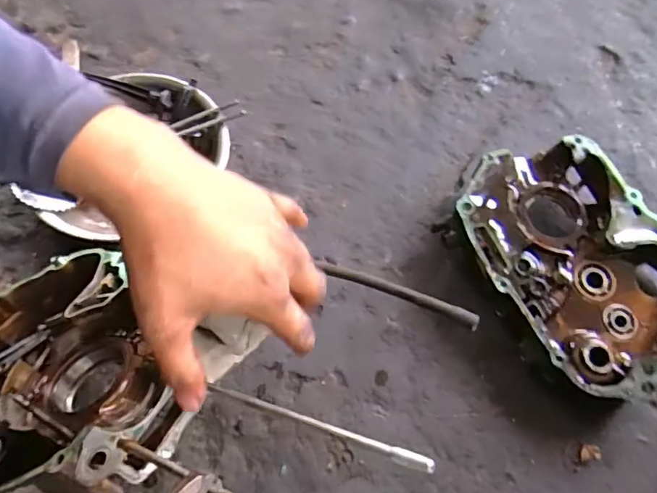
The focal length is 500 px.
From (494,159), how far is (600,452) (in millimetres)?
274

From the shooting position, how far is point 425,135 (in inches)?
23.06

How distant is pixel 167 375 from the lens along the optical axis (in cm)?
26.6

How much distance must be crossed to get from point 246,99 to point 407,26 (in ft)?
0.79

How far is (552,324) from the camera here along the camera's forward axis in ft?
1.49

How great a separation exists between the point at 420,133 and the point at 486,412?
0.31 m

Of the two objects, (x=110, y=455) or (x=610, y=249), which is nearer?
(x=110, y=455)

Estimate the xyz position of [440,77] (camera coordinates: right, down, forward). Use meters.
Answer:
(0.142, -0.214, 0.627)

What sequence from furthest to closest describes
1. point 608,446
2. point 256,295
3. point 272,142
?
point 272,142 → point 608,446 → point 256,295

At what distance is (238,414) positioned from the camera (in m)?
0.45

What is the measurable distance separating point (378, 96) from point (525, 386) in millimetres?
368

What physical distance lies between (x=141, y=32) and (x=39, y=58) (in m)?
0.48

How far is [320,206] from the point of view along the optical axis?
544 mm

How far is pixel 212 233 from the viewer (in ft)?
0.82

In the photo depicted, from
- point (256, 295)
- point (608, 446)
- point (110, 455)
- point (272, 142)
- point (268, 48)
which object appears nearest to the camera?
point (256, 295)

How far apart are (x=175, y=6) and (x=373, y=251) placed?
447mm

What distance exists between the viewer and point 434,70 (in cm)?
62.7

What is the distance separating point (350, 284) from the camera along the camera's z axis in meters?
0.50

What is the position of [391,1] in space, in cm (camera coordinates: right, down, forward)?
(8.7, -34.1, 68.6)

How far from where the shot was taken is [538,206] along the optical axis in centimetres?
53.7

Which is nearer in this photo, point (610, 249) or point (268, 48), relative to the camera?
point (610, 249)

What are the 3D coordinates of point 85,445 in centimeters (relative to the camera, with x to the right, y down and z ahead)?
(-13.8, 11.3, 29.0)

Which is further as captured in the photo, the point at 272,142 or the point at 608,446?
the point at 272,142
